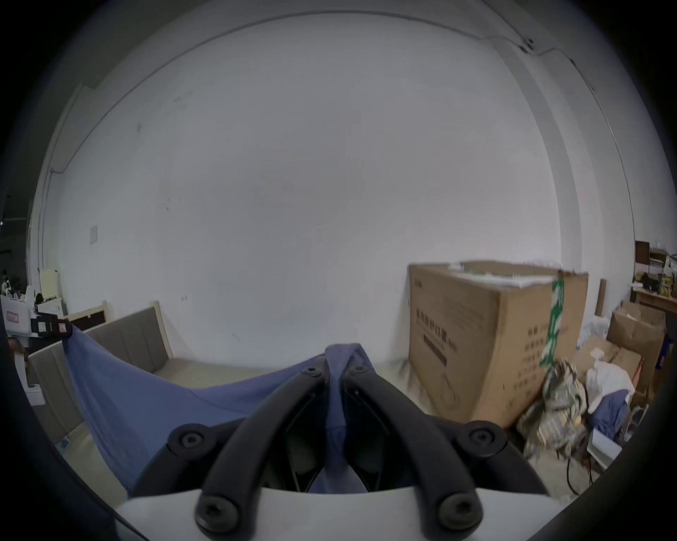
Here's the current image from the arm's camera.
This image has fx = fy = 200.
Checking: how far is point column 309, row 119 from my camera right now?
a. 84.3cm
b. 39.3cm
a.
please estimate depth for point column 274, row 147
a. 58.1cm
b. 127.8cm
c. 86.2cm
c.
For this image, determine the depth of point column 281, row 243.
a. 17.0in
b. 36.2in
b.
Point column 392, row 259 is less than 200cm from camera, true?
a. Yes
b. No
a.
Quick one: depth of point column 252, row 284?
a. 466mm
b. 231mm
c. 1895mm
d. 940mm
d.
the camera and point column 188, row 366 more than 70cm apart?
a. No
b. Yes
b.
